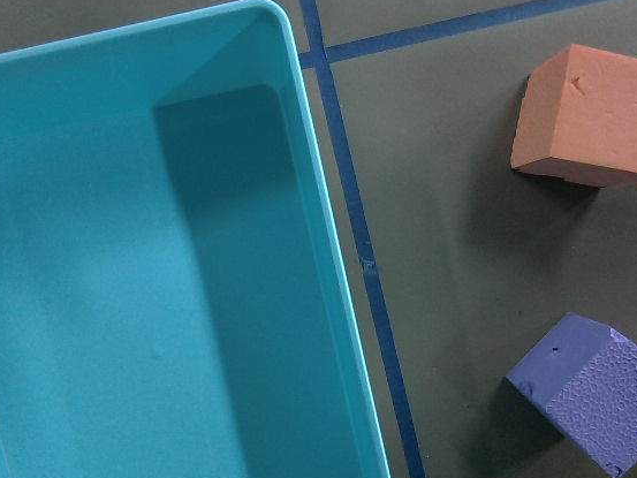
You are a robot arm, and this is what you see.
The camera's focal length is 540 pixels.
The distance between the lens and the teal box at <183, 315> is 13 inches.
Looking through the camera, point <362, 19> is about 13 inches away.
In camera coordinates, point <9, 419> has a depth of 13 inches.
